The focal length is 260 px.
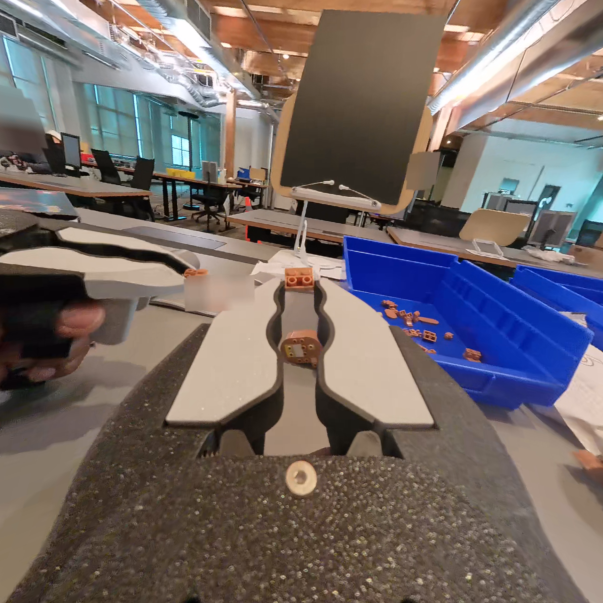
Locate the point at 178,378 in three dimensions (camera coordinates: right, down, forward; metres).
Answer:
(-0.035, 0.022, 0.073)

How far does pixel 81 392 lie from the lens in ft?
0.691

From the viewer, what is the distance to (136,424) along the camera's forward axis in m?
0.062

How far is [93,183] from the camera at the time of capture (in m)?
2.525

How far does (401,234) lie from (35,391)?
2170 millimetres

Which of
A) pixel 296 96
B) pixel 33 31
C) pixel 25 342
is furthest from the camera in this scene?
pixel 33 31

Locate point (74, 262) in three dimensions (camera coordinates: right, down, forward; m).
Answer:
(-0.129, -0.022, 0.145)

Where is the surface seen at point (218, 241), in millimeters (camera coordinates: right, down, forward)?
(-230, -169, 710)

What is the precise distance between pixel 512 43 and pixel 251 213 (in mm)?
3440

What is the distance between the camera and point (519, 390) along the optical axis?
9.45 inches

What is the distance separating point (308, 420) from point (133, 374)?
165mm

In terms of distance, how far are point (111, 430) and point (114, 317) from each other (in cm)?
13.1

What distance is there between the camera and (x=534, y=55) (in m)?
3.108

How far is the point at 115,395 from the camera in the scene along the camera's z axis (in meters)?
0.212

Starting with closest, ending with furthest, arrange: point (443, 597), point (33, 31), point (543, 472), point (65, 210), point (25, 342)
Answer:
1. point (443, 597)
2. point (25, 342)
3. point (543, 472)
4. point (65, 210)
5. point (33, 31)

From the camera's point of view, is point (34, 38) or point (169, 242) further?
point (34, 38)

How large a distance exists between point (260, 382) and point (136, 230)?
0.761 meters

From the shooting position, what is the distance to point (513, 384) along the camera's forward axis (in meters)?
0.238

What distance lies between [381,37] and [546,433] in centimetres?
79.2

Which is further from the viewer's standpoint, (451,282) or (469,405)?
(451,282)

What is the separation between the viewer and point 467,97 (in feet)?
15.551

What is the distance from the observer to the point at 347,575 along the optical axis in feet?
0.128
